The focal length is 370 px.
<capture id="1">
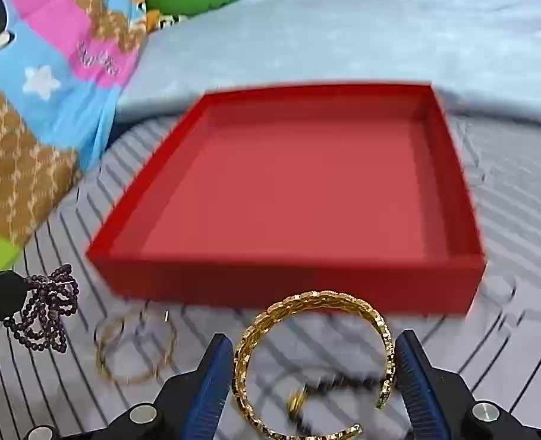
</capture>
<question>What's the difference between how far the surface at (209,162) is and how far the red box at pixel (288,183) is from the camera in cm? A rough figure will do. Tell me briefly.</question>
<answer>Around 5 centimeters deeper.</answer>
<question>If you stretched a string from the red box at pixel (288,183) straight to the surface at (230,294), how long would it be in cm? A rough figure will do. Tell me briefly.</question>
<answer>The distance is about 13 centimeters.</answer>
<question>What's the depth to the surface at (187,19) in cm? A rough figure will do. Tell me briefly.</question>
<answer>The camera is 87 centimeters from the surface at (187,19).</answer>
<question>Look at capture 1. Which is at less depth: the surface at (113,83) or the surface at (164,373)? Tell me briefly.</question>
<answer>That would be the surface at (164,373).</answer>
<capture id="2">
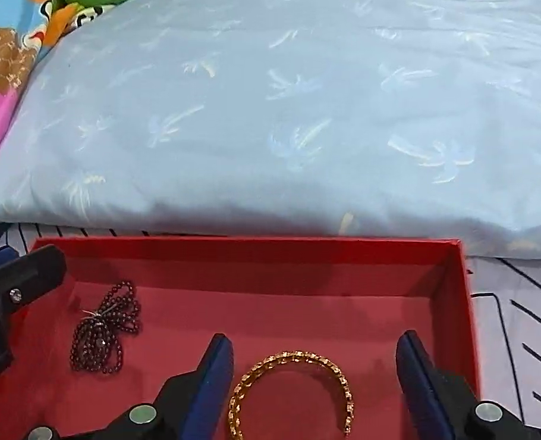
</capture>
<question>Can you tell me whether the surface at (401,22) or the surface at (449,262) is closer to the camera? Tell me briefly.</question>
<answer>The surface at (449,262) is nearer the lens.</answer>
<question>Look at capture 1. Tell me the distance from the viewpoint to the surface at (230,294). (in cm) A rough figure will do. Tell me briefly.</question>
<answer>It's roughly 22 centimeters from the lens.</answer>
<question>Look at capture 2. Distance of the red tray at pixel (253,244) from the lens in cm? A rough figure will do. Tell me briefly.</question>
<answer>The red tray at pixel (253,244) sits about 16 centimeters away.</answer>
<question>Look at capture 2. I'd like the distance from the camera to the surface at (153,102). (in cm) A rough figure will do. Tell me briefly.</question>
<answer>Depth: 29 centimeters.</answer>
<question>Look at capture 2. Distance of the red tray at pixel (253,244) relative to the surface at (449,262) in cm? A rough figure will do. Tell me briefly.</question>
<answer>Approximately 9 centimeters.</answer>
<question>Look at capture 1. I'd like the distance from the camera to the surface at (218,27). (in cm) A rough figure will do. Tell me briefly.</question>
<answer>That's 69 centimeters.</answer>
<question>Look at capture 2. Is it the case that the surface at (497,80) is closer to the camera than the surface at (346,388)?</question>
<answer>No.</answer>
